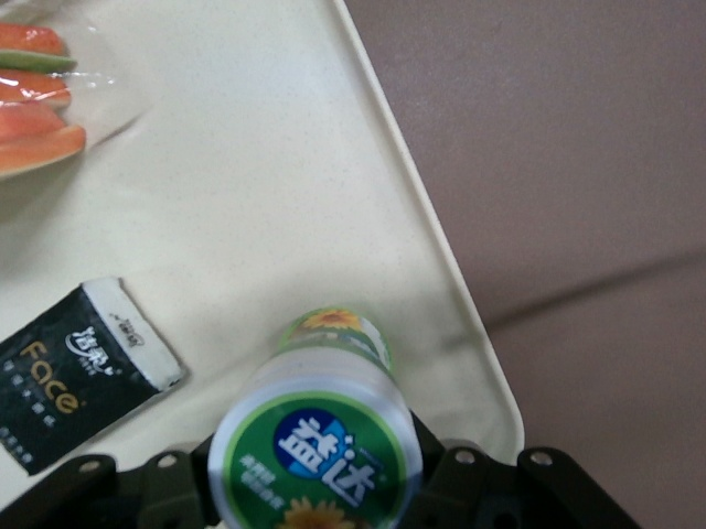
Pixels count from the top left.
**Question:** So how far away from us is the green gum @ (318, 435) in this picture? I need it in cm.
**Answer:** 10.4 centimeters

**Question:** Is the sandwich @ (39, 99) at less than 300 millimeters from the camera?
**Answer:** yes

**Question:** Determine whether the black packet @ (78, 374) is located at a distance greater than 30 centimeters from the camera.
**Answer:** no

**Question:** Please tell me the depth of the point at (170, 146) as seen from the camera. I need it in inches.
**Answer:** 7.1 inches

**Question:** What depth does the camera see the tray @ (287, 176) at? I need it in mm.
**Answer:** 178 millimeters

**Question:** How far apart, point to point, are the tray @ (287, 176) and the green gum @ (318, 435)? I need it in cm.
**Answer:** 11.0 centimeters

